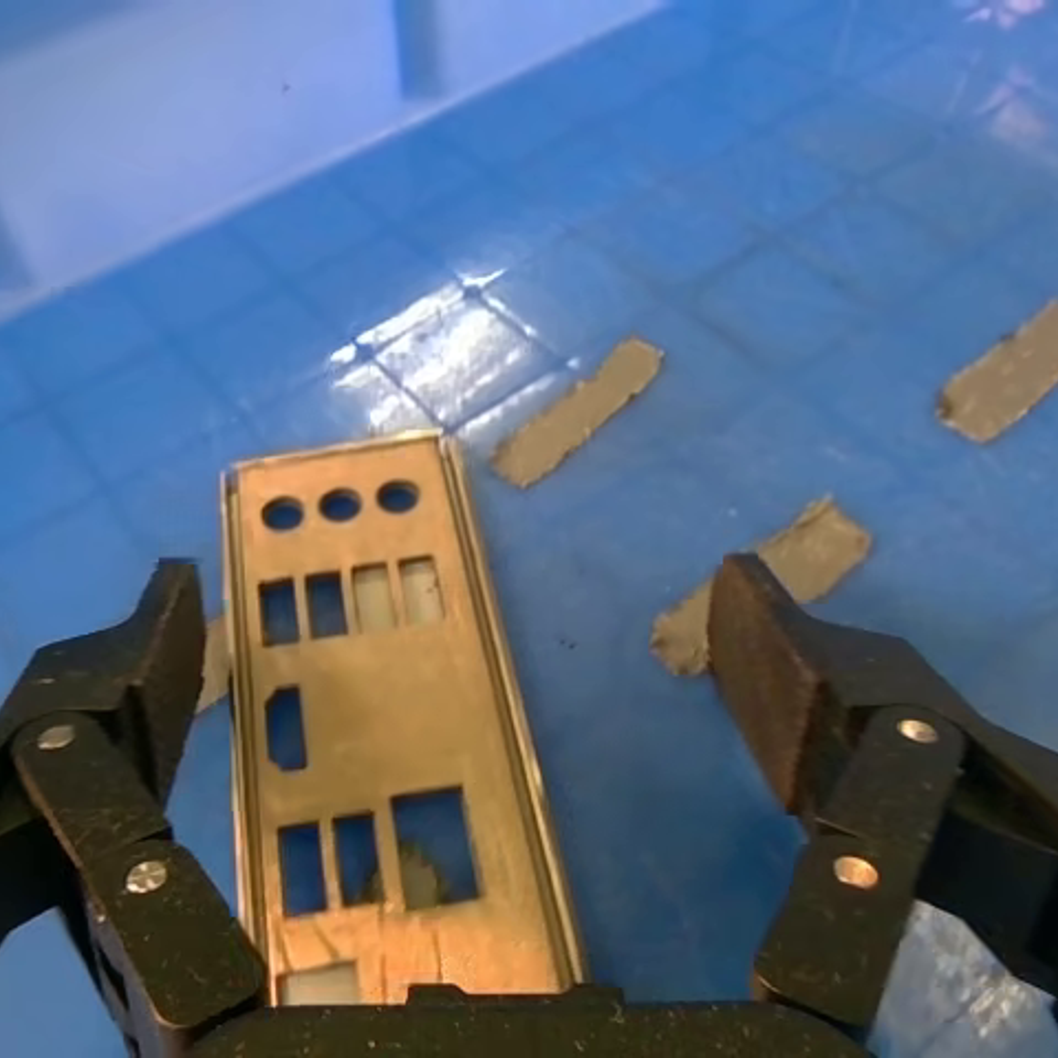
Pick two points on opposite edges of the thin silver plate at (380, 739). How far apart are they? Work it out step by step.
Physical size ≈ 4.7 cm
Edge pixels: (232, 755), (521, 705)
Size in the image = √((521 − 232)² + (755 − 705)²) = 293 px
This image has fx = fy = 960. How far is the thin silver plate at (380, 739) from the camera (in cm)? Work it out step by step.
Depth = focal length × physical size ÷ size in the image = 960 × 4.7 ÷ 293 = 15.4 cm
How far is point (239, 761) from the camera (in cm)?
15.4
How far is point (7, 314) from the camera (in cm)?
22.6
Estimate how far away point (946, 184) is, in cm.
22.6
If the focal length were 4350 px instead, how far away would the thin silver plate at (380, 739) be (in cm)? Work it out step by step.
Depth = focal length × physical size ÷ size in the image = 4350 × 4.7 ÷ 293 = 69.8 cm
